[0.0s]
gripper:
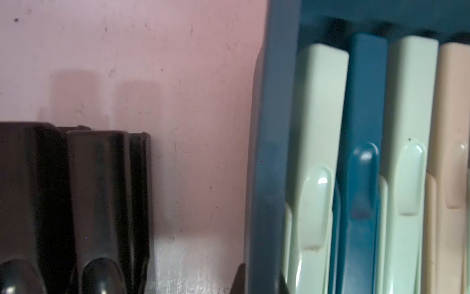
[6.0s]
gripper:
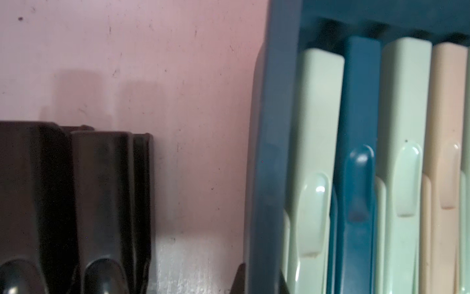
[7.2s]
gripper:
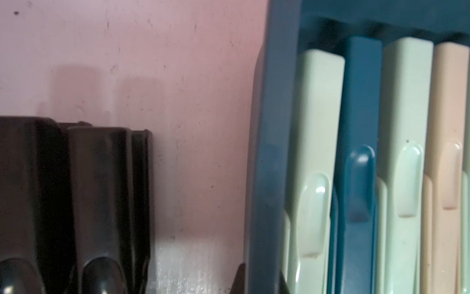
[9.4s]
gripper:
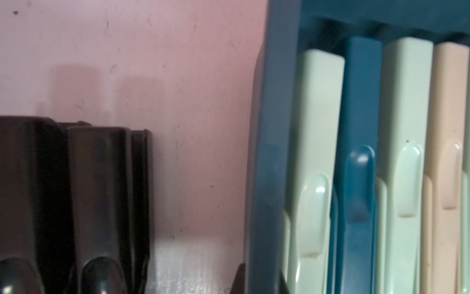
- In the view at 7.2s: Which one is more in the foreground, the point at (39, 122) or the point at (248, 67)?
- The point at (39, 122)
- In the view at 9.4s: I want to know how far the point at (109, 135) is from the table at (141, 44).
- 58 millimetres
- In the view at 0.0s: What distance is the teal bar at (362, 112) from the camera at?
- 103 millimetres
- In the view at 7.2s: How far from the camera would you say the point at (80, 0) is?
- 117 millimetres
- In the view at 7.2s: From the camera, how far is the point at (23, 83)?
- 113 millimetres
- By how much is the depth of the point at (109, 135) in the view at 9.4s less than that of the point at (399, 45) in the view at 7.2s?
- 21 millimetres
